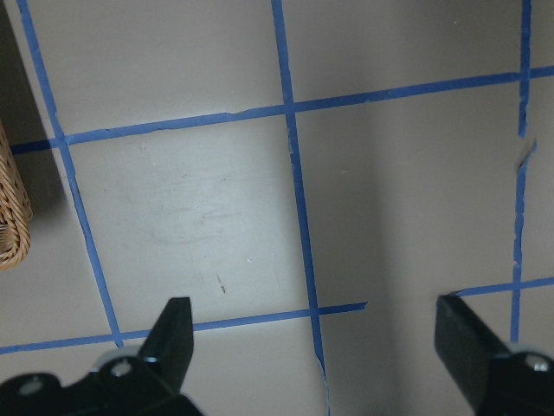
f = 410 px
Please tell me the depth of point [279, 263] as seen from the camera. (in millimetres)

467 millimetres

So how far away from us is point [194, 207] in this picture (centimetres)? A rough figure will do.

45 centimetres

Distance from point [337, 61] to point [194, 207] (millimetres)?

214 millimetres

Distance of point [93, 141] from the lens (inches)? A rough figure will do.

17 inches

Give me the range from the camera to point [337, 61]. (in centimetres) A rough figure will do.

40 centimetres

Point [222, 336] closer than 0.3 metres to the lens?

No

